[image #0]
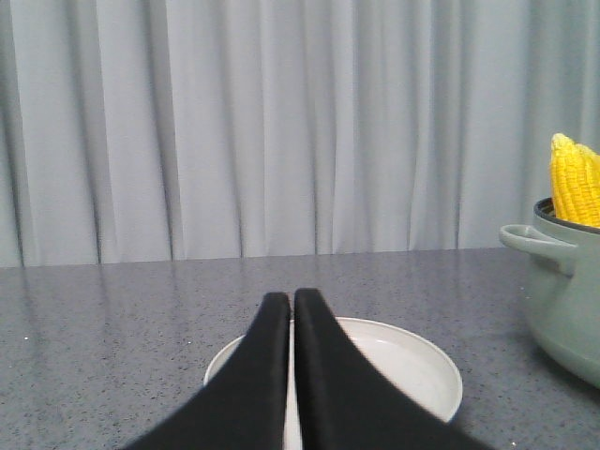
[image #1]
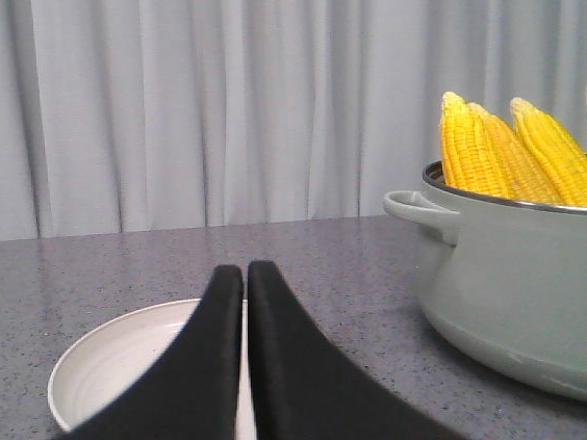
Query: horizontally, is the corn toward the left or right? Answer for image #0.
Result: right
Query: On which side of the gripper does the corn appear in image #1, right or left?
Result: right
